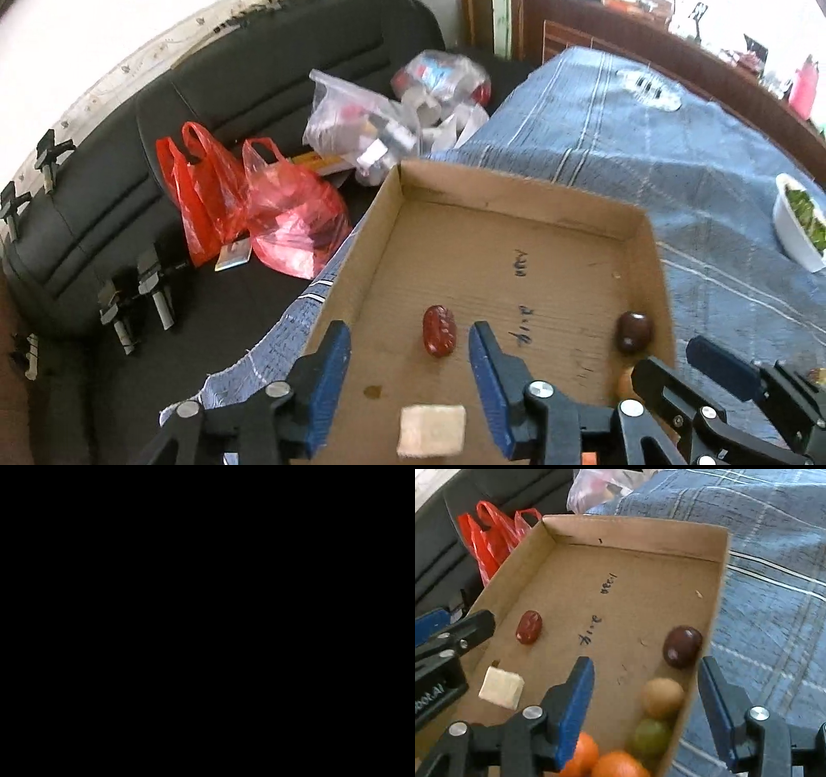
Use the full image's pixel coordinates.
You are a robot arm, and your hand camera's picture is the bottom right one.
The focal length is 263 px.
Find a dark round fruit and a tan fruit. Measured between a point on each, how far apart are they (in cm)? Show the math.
Dark round fruit: at (683, 646), depth ≈ 16.0 cm
Tan fruit: at (661, 697), depth ≈ 14.1 cm
Offset in the image plane ≈ 3.0 cm
Depth offset = 16.0 - 14.1 = 1.9 cm
Straight-line distance = √(offset in the image plane² + depth offset²) = √(3.0² + 1.9²) = 3.6 cm
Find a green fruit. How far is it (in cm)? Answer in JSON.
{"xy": [651, 736], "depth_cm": 13.4}
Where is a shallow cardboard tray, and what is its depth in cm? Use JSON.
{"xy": [639, 530], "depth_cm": 22.6}
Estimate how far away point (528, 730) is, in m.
0.066
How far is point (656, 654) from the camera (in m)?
0.180
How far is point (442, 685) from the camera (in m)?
0.077
